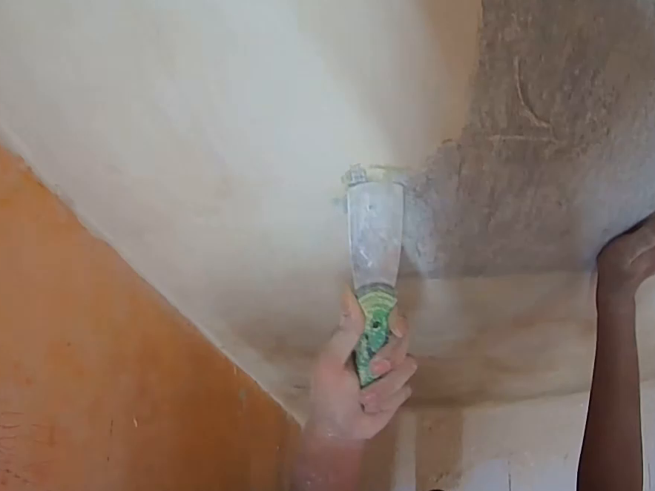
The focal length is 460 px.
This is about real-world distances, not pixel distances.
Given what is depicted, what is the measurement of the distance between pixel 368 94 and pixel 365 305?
154 millimetres

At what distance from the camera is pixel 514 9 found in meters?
0.193

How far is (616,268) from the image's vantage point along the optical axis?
397mm

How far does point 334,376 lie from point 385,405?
5.4 centimetres

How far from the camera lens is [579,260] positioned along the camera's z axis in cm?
43.9

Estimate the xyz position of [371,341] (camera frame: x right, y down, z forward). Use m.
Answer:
(0.034, 0.072, 0.342)

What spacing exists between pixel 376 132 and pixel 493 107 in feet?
0.247

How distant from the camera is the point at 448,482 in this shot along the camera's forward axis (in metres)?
1.387

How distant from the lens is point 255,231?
0.388 metres

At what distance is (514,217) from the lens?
36.6 centimetres

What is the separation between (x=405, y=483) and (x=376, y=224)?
4.291 feet

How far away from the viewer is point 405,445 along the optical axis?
1439 mm

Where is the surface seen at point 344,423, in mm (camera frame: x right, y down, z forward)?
(16, 141, 344)

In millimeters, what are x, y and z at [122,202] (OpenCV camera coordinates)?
(-163, -35, 339)

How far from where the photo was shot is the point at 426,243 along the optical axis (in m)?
0.409

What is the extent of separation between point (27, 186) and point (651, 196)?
1.679ft

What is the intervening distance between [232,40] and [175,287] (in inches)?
13.59

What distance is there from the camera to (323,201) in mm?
347
